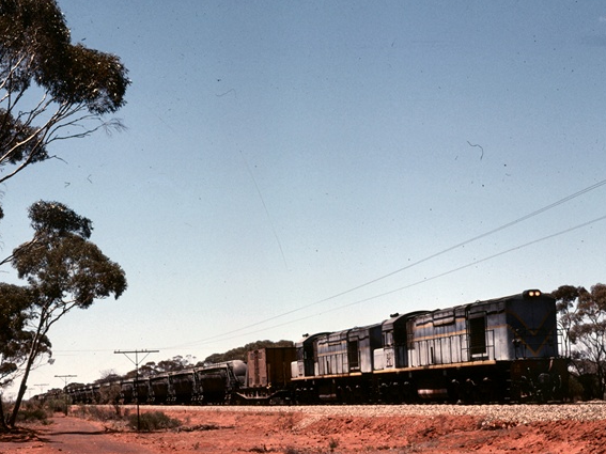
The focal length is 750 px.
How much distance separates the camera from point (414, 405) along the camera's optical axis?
110 feet

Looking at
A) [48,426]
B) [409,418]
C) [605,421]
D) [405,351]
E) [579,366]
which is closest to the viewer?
[605,421]

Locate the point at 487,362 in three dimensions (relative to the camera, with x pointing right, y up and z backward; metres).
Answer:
(7.29, -5.36, -29.92)

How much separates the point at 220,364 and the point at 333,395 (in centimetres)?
1864

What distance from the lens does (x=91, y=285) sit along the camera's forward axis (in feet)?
133

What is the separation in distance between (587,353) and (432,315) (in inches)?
1286

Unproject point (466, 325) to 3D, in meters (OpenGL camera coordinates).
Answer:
(6.94, -4.18, -32.23)

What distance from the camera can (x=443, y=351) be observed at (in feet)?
109

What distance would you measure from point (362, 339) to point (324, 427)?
892cm

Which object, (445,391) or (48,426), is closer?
(445,391)

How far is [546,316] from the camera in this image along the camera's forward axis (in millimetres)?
30476

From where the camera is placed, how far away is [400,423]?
28.3 meters

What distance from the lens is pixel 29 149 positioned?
2452 centimetres

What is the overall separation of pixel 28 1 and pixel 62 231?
13999mm

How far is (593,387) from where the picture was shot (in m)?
31.0

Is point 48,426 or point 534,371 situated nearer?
point 534,371

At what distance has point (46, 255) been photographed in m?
40.4

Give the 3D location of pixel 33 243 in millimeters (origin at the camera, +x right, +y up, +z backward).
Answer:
(-10660, -634, -29513)

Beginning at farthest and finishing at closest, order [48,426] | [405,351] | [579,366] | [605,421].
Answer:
[579,366]
[48,426]
[405,351]
[605,421]

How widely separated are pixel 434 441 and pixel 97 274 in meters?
22.7

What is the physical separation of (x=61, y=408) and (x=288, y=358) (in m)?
35.8

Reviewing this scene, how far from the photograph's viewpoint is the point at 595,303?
6136 cm

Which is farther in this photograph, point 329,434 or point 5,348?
point 5,348
